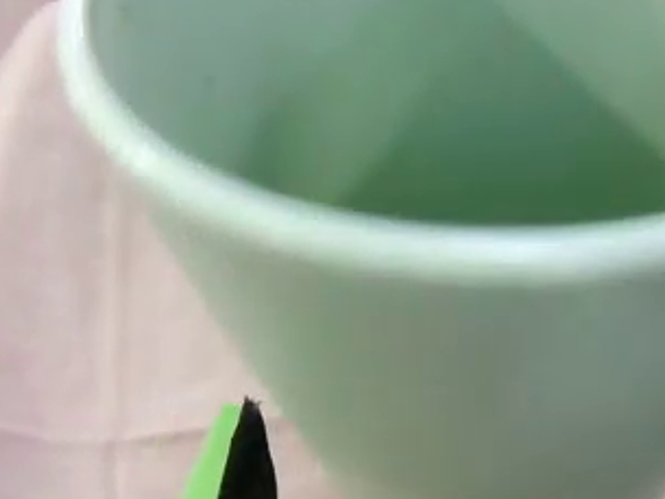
camera range to the green cup at (491,166): 0.137 m
camera range to the spot at pixel (613,86): 0.116 m
camera range to the spot at pixel (107,354): 0.241 m
